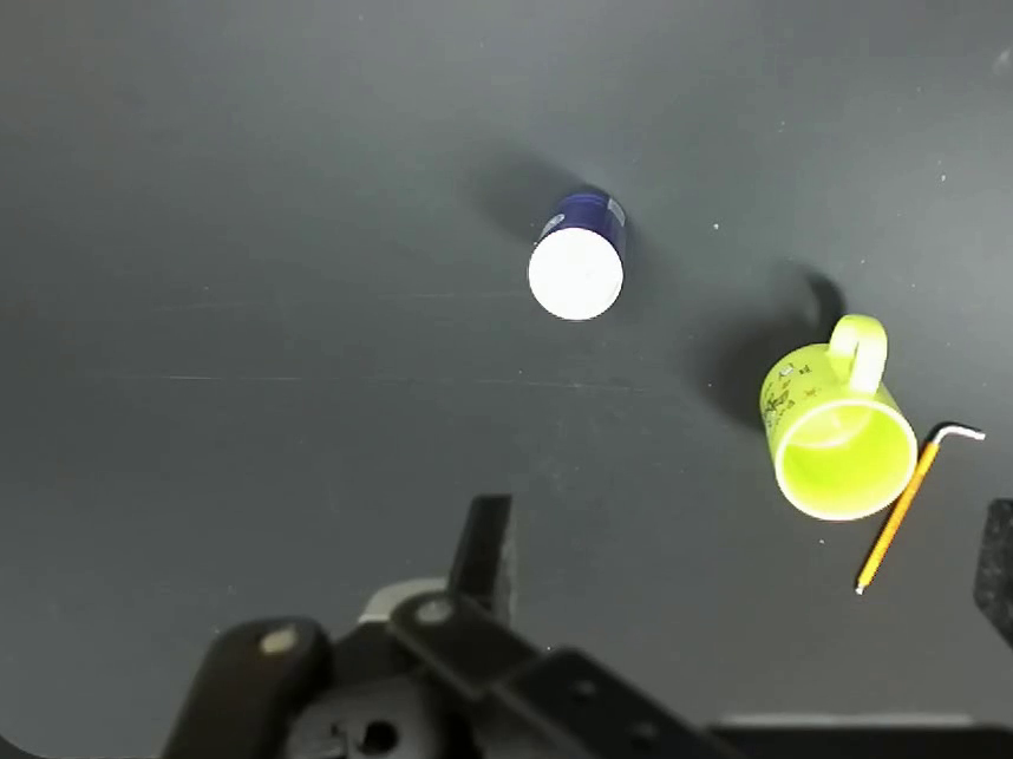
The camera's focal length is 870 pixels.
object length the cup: 12.3 cm
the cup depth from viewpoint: 58.9 cm
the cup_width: 8.1 cm
